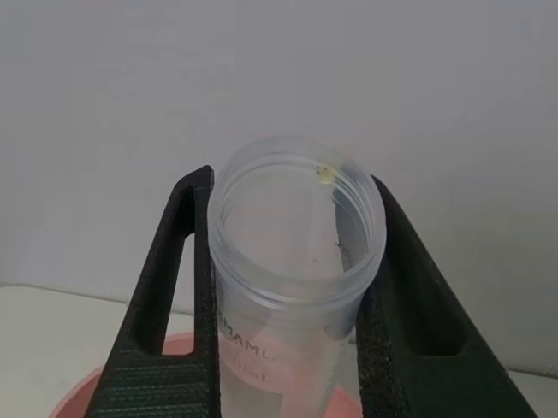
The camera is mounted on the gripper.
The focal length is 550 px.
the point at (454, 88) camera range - 24.2 cm
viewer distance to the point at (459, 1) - 21.7 cm
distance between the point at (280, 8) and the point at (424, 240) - 14.9 cm
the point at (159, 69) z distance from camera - 24.1 cm
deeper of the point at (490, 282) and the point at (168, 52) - the point at (490, 282)
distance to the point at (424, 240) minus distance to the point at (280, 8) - 8.3 cm
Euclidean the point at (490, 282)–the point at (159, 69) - 21.6 cm
